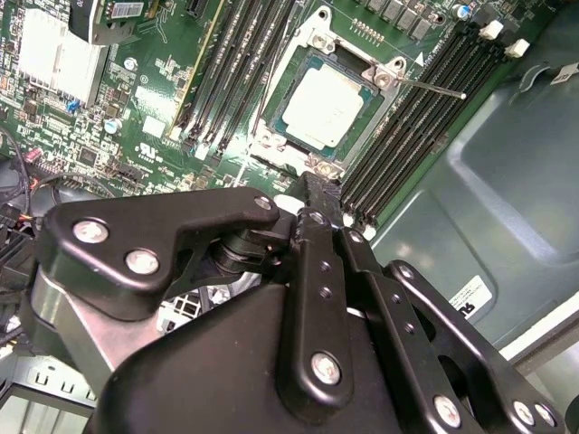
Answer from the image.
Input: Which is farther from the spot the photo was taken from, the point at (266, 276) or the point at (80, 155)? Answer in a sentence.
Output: My answer is the point at (80, 155).
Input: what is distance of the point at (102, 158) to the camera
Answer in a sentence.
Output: I'd say 10.3 inches.
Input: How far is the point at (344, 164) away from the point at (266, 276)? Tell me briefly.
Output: Roughly 6.3 inches in a straight line.
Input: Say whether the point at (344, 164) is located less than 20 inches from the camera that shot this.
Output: Yes
